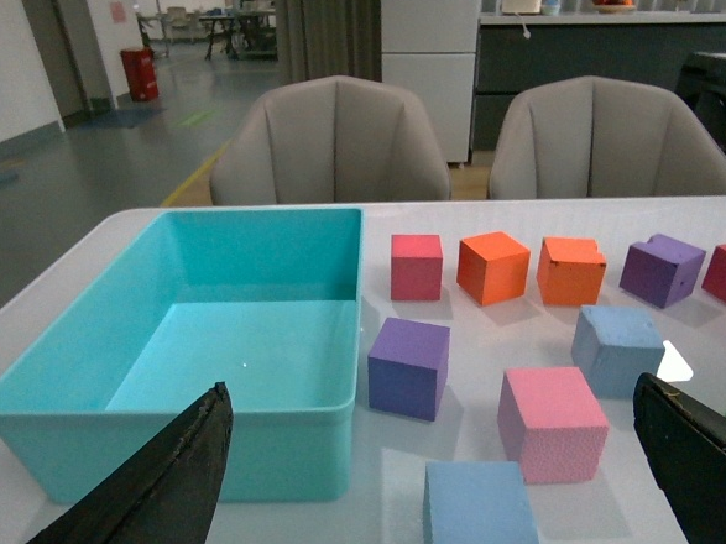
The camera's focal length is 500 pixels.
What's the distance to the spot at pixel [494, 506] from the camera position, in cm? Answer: ~28.3cm
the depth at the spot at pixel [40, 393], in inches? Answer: ~14.2in
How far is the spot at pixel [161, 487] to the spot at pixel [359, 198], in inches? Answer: ~39.3in
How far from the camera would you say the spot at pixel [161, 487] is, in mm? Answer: ~72mm
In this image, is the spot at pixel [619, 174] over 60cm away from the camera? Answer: Yep
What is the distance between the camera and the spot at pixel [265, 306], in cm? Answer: ~58.1cm
